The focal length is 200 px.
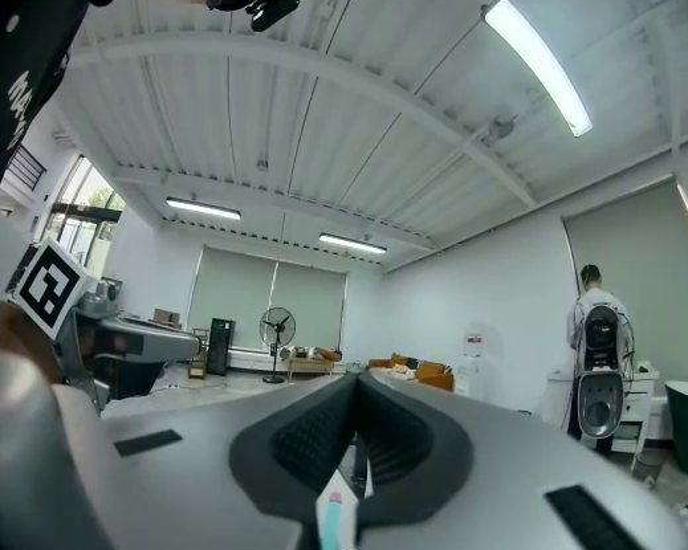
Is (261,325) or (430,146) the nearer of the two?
(430,146)

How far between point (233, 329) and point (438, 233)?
13.953ft

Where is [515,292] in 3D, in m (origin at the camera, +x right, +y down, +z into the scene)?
(2.136, 0.212, 1.993)

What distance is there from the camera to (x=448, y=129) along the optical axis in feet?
4.02

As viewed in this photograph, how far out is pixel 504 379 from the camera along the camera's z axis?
184.5 centimetres

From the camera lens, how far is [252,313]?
12.924 ft

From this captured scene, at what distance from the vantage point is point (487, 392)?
2.00 m

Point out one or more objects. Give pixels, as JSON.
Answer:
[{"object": "spray bottle", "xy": [334, 529]}]

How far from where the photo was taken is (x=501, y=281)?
219.6cm

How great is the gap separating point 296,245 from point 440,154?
11.632 ft

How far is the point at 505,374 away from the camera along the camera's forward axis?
6.069 feet

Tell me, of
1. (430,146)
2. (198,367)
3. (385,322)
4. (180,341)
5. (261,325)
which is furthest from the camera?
(385,322)

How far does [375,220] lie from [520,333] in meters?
2.50

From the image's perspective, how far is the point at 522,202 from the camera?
6.118 feet

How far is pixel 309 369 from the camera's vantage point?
374.0 cm

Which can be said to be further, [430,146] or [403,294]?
[403,294]

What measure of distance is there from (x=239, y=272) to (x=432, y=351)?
411.5 centimetres

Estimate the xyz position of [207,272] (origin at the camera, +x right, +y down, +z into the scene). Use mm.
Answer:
(-2899, -63, 3853)
